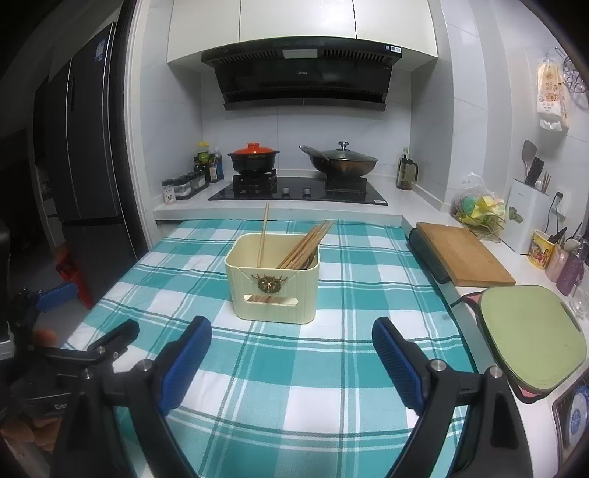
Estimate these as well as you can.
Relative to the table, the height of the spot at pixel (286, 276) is 0.11 m.
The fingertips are 0.23 m off the table.
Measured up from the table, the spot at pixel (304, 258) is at 0.10 m.
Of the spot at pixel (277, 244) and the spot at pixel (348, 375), the spot at pixel (277, 244) is higher.
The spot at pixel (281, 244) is 0.10 m above the table.
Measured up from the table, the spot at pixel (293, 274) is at 0.11 m.
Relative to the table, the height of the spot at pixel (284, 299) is 0.05 m.
